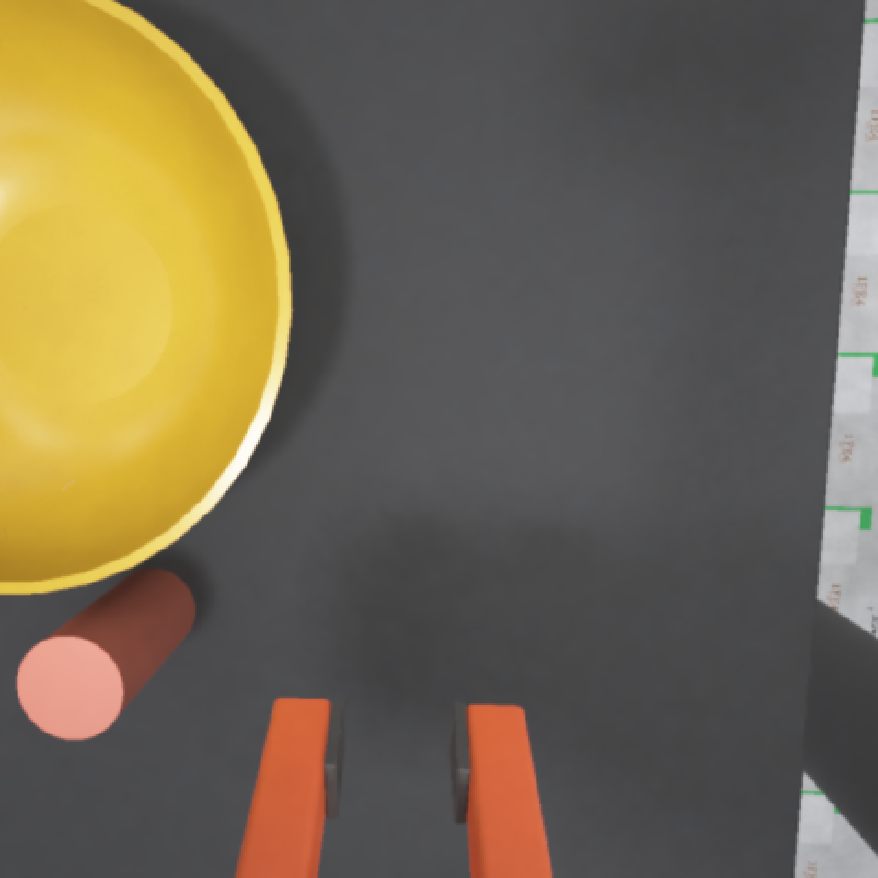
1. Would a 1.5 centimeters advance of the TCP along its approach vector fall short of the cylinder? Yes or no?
yes
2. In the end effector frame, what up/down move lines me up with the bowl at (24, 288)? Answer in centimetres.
5 centimeters up
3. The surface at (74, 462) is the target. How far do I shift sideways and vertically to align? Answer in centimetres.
10 centimeters to the left / 1 centimeter up
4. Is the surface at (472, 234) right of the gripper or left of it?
right
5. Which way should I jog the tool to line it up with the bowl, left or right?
left
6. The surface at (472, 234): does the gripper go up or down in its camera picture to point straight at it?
up
